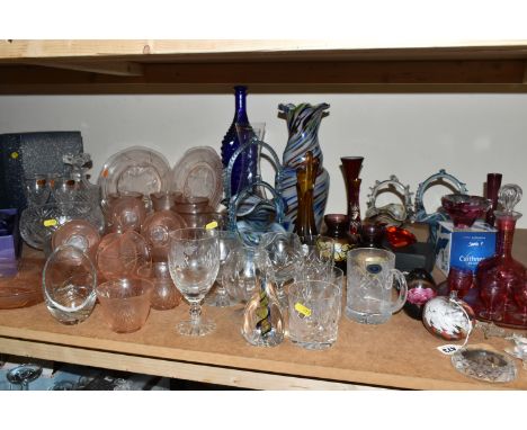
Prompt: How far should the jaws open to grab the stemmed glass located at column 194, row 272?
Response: I'd estimate 0.08 m.

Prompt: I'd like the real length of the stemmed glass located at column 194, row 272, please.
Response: About 0.18 m.

